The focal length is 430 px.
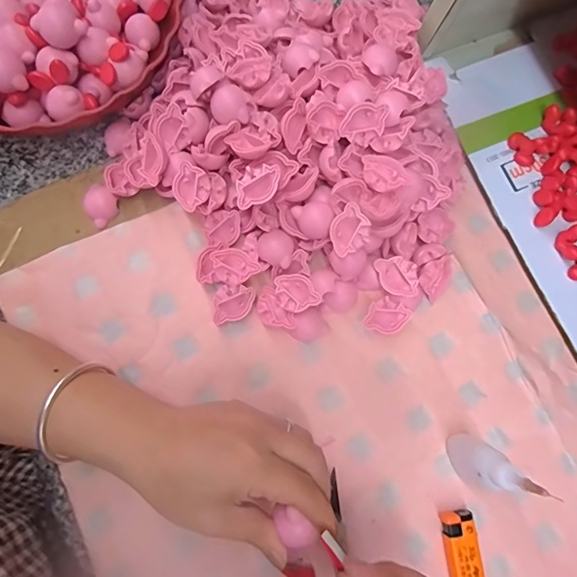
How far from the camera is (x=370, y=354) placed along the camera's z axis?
0.347 metres

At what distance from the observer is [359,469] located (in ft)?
1.074

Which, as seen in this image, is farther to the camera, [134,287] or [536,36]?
[536,36]

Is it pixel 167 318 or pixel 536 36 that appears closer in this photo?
pixel 167 318

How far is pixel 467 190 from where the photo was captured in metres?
0.371

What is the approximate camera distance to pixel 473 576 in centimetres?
31.5

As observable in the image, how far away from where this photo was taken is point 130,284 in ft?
1.086

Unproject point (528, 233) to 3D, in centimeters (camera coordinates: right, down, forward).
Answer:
(19.9, -4.6, 36.7)

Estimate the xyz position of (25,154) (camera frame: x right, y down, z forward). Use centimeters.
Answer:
(-21.9, -11.1, 34.7)

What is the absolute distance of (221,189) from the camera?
1.057ft

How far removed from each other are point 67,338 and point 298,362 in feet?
0.577

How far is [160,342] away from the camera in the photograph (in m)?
0.326

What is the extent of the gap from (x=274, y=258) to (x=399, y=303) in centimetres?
10.4

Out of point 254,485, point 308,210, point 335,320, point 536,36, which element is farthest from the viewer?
point 536,36

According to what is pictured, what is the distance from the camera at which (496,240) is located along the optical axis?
37.1cm

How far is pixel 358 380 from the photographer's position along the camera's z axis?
340 millimetres

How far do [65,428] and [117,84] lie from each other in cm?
24.8

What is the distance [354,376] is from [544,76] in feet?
1.049

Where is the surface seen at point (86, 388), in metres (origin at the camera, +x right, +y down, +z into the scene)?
(-0.121, 0.059, 0.256)

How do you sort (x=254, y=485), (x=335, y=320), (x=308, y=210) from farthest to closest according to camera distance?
(x=335, y=320), (x=308, y=210), (x=254, y=485)

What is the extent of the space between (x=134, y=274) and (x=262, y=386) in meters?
0.131

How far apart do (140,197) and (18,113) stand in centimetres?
11.0
